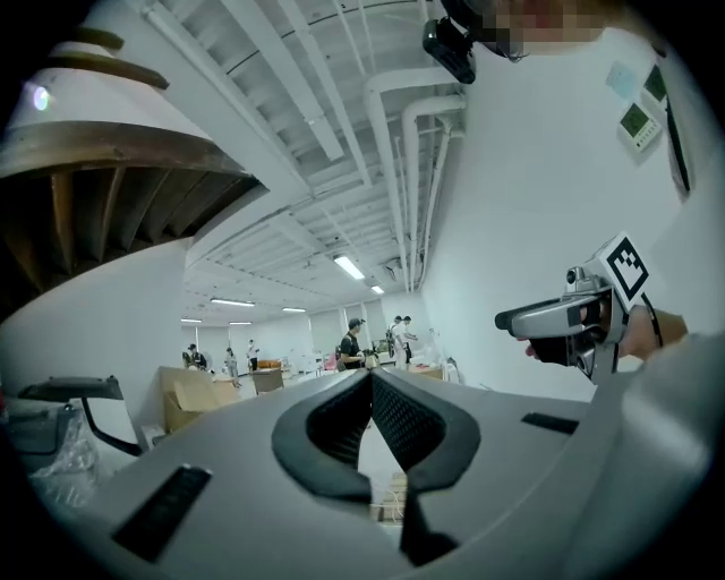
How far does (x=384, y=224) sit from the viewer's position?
226.0cm

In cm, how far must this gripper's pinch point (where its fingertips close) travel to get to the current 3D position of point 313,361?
584.7

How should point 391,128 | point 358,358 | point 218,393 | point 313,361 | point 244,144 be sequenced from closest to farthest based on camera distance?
point 244,144
point 391,128
point 218,393
point 358,358
point 313,361

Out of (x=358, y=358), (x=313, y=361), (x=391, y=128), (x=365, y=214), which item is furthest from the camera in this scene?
(x=313, y=361)

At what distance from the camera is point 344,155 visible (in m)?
1.04

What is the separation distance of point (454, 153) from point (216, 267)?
3392mm

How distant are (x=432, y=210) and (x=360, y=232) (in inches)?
44.60

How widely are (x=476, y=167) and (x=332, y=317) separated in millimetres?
5261

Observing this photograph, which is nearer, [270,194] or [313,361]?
[270,194]

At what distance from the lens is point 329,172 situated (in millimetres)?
1229

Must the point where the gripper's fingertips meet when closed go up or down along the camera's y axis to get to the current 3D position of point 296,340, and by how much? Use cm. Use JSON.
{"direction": "down", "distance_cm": 180.6}

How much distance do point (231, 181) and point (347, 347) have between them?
2398mm

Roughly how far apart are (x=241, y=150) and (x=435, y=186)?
1.35 metres

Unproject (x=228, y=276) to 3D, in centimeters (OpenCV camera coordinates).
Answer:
(-228.4, -14.4, 245.2)

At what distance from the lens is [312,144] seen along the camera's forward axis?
102.5cm

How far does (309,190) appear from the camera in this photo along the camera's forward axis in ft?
3.91

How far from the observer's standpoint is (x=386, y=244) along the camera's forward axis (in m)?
2.81

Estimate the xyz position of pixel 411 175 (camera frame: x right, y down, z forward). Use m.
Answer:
(0.347, -0.784, 1.058)

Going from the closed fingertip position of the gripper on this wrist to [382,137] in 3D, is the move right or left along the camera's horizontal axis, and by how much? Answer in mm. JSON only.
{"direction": "right", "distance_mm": 98}

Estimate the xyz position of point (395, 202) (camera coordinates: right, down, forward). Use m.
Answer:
(0.277, -0.698, 1.327)

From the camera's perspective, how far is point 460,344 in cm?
216.5

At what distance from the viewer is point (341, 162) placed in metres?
1.05

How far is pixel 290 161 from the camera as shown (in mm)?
946

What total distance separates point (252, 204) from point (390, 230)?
5.986ft

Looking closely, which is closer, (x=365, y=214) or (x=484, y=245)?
(x=484, y=245)

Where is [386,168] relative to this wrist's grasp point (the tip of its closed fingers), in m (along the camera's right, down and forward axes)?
(0.149, -0.819, 0.867)
